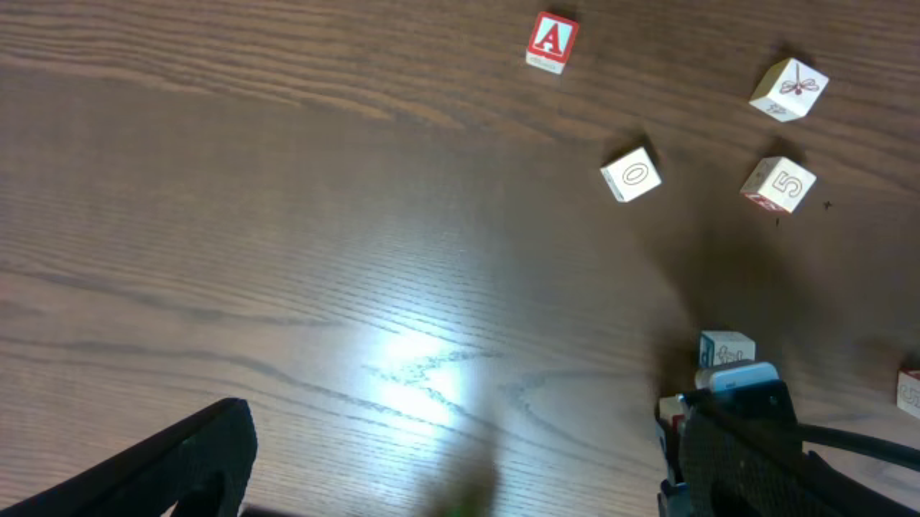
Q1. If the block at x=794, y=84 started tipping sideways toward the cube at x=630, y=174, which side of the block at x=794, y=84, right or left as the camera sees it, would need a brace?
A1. left

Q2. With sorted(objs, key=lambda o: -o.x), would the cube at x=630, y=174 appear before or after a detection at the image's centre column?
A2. before

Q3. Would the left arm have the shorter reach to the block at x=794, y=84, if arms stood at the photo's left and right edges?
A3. no

